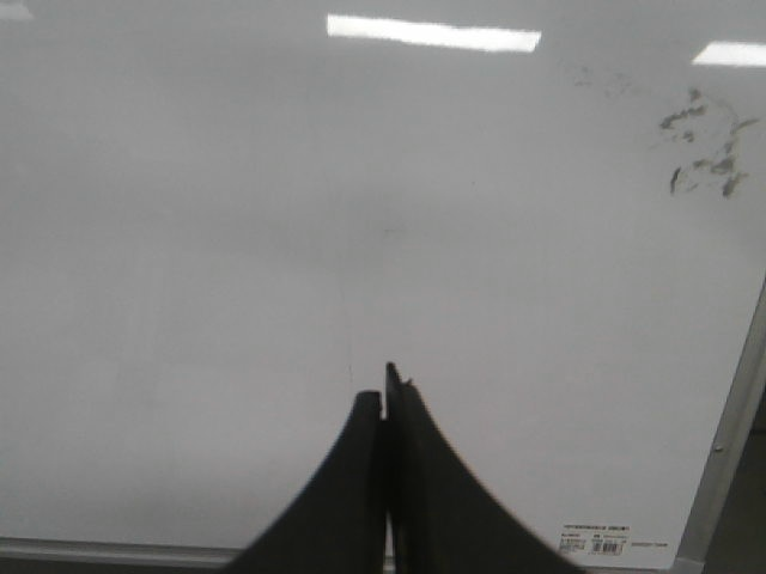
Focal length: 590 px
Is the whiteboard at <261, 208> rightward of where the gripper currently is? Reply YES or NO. NO
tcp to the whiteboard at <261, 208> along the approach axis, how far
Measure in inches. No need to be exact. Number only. 9
